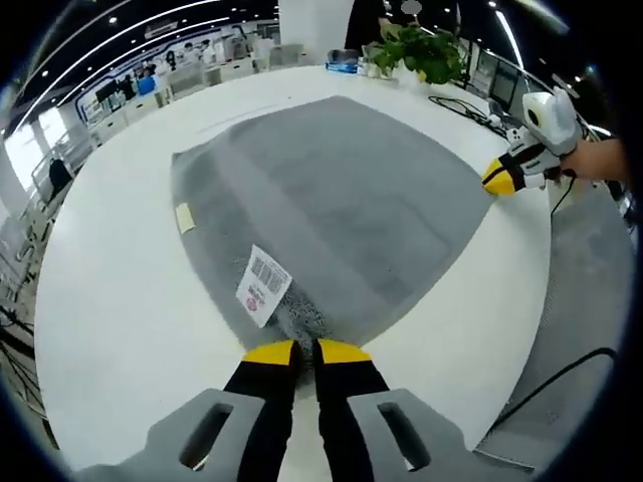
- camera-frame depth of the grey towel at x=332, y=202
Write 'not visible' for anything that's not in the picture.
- ~20.0 cm
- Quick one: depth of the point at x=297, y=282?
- ~15.2 cm
